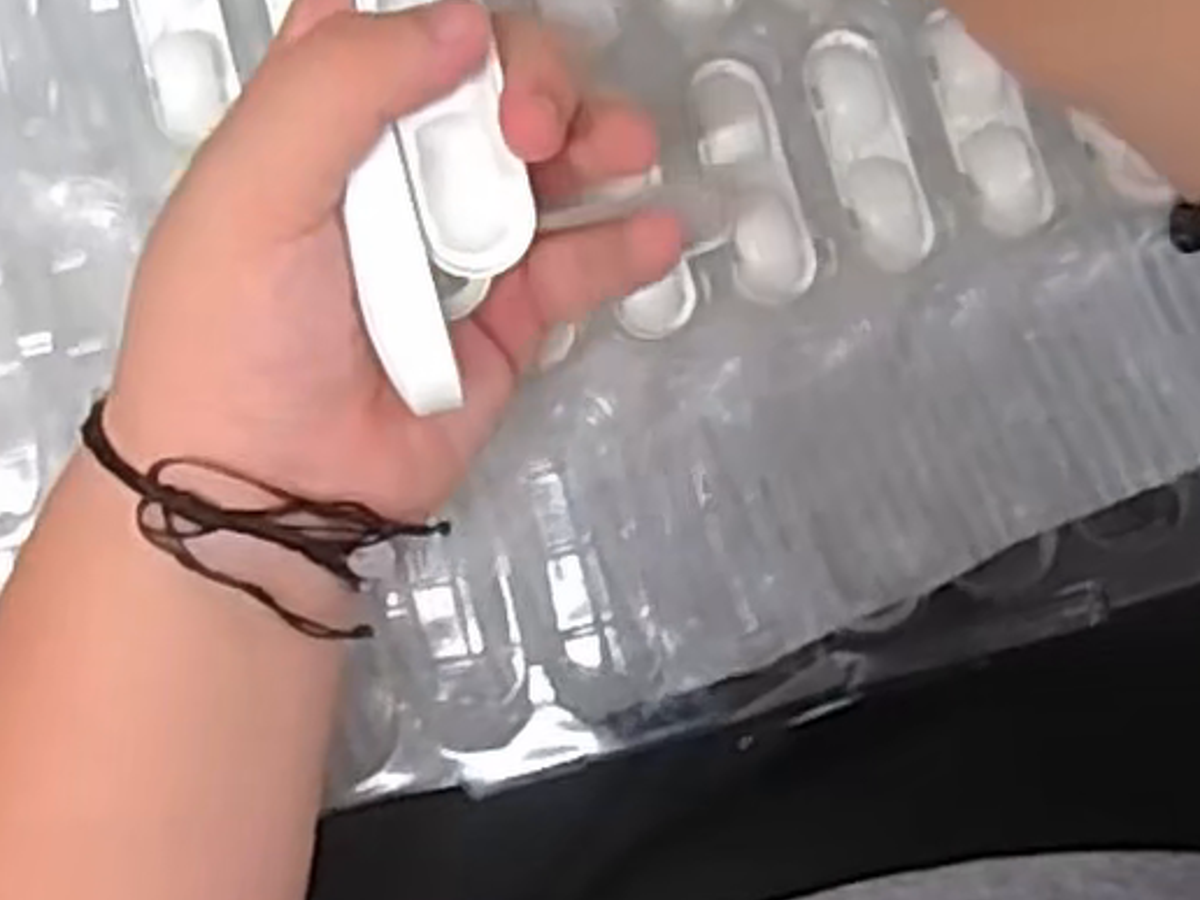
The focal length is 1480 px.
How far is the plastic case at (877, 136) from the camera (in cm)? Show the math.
Endpoints: (832, 30), (905, 271)
True span ~ 6.3 cm
Apparent span = sqrt((905 - 832)**2 + (271 - 30)**2) = 252 px
Distance = focal length * true span / apparent span = 1480 * 6.3 / 252 = 37.0 cm
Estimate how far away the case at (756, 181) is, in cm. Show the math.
Endpoints: (717, 59), (786, 302)
True span ~ 6.3 cm
Apparent span = sqrt((786 - 717)**2 + (302 - 59)**2) = 253 px
Distance = focal length * true span / apparent span = 1480 * 6.3 / 253 = 36.9 cm
